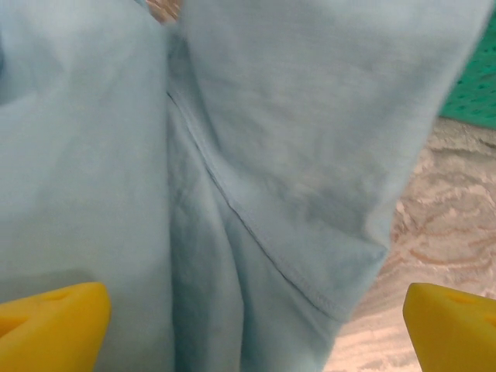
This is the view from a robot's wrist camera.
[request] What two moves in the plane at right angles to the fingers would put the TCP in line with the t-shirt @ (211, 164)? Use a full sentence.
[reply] To center the t-shirt @ (211, 164) on the tool axis, the gripper moves 0.8in left and 0.8in up.
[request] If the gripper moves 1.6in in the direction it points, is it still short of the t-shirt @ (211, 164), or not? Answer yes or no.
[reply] Yes
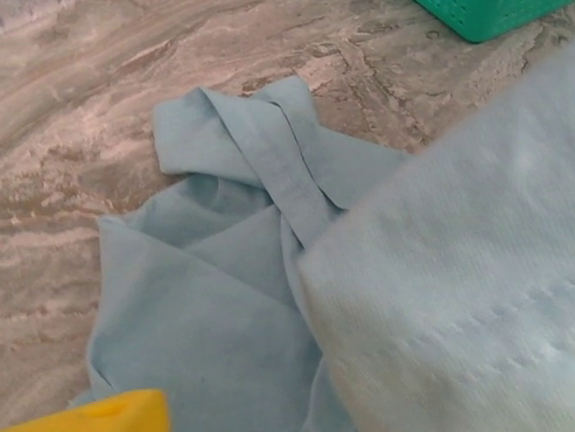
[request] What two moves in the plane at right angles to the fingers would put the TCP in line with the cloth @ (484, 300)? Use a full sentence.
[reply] To center the cloth @ (484, 300) on the tool axis, the gripper moves 0.9in right and 1.6in up.
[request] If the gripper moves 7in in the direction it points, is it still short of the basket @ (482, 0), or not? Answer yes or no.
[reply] Yes
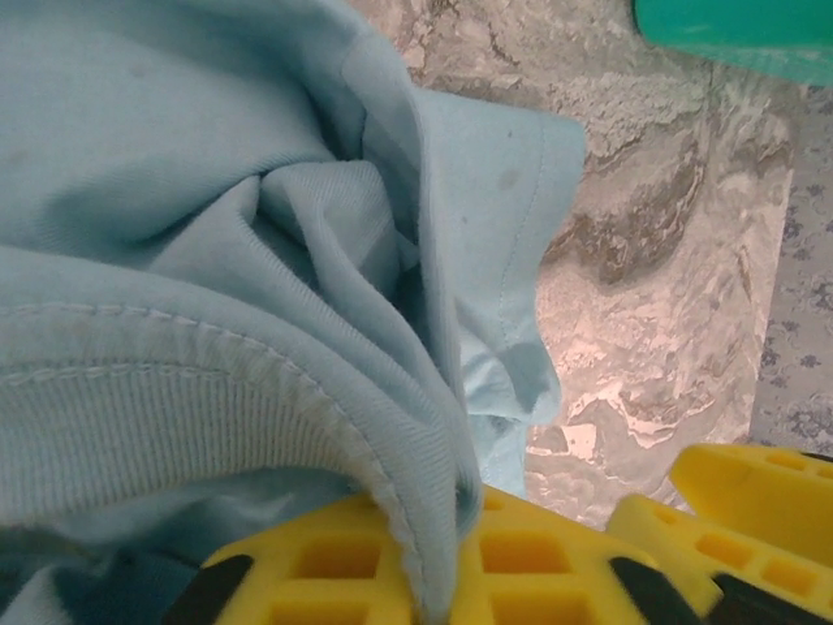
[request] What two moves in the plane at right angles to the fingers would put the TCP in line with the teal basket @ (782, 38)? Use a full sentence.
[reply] To center the teal basket @ (782, 38) on the tool axis, the gripper moves 4.7in right and 3.2in up.
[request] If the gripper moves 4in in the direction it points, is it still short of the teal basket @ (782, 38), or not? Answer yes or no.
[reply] Yes
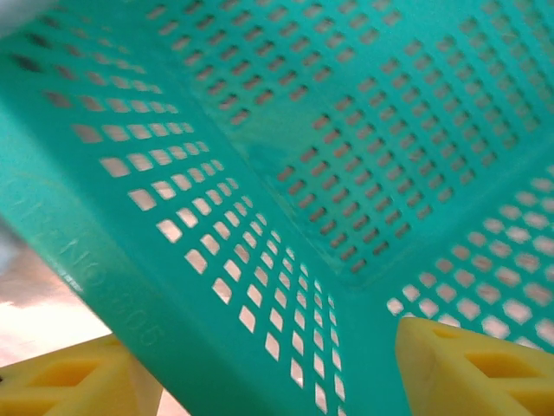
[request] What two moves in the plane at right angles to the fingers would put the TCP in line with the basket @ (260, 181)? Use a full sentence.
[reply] To center the basket @ (260, 181) on the tool axis, the gripper moves 0.4in left and 0.4in up.
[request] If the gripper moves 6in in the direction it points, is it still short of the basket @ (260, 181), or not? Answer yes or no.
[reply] No
